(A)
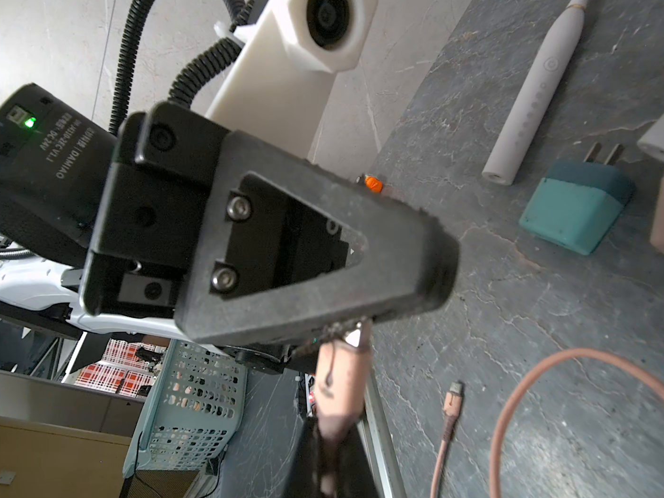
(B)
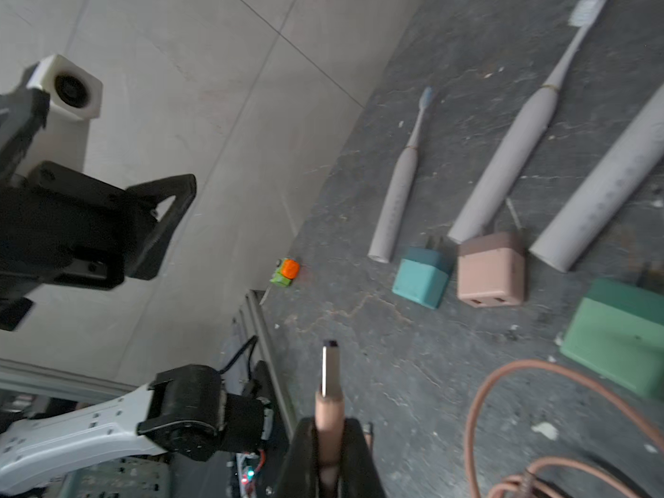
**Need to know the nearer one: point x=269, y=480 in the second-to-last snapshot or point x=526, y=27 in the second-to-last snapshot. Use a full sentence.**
Of point x=269, y=480 in the second-to-last snapshot and point x=526, y=27 in the second-to-last snapshot, the shallower in depth is point x=526, y=27 in the second-to-last snapshot.

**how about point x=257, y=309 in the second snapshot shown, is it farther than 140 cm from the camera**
nope

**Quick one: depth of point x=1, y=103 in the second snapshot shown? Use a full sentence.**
Measured from the camera, point x=1, y=103 in the second snapshot shown is 14.0 cm away.

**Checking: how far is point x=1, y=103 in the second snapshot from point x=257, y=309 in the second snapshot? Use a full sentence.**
The distance from point x=1, y=103 in the second snapshot to point x=257, y=309 in the second snapshot is 51.8 cm.

